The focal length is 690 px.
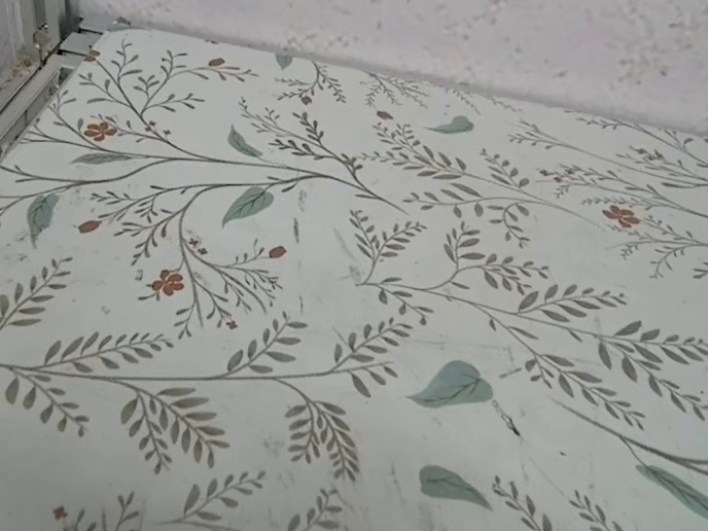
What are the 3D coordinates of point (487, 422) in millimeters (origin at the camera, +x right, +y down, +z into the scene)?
(44, 52, 267)

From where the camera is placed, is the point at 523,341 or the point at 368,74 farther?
the point at 368,74

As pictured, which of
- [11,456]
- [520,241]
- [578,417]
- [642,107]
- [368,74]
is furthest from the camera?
[642,107]

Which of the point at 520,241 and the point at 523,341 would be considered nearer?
the point at 523,341

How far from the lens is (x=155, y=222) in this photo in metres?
0.302

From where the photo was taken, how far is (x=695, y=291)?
0.338 meters

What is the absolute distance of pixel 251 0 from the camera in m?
0.443

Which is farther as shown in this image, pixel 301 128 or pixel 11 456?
pixel 301 128

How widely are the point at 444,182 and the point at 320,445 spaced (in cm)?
16.0

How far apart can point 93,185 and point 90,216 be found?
0.069 feet

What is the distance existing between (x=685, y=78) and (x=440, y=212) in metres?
0.207

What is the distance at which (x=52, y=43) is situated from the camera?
0.442 m

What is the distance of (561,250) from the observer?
1.116ft

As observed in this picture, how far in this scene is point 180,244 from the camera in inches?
11.64

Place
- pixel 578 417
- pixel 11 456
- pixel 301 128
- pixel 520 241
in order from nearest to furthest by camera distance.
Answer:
pixel 11 456
pixel 578 417
pixel 520 241
pixel 301 128

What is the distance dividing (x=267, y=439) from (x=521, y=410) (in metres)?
0.095

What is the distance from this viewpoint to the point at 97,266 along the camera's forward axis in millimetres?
278

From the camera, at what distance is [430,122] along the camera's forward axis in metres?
0.395

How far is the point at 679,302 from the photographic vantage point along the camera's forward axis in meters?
0.332

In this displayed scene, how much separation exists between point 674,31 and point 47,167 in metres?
0.362

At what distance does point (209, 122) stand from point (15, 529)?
0.717 ft

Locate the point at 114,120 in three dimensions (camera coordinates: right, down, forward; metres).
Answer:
(-0.129, -0.072, 0.346)

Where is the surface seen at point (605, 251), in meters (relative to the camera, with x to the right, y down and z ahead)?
(0.109, -0.007, 0.346)
